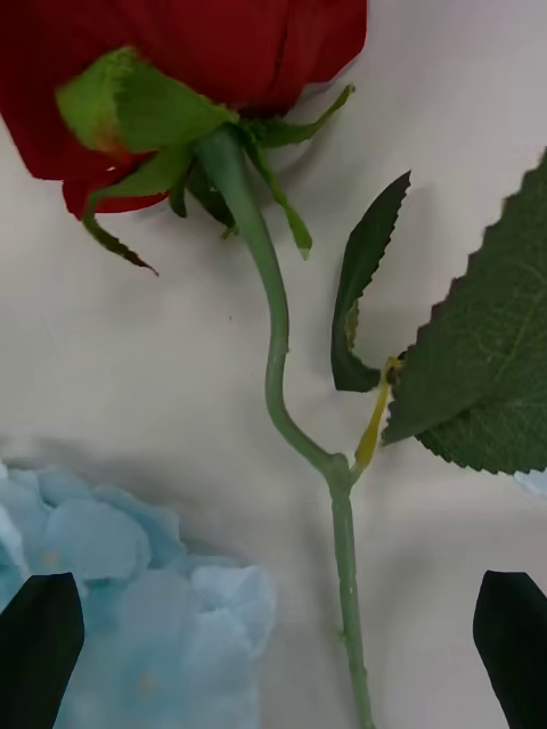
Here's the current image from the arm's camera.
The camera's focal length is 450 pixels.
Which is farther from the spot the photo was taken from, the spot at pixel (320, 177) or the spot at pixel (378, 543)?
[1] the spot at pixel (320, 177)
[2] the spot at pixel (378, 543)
[2] the spot at pixel (378, 543)

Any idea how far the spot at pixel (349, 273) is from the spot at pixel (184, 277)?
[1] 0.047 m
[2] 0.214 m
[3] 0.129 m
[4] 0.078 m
[1] 0.047 m

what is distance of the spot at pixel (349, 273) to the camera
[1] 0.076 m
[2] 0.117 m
[2] 0.117 m

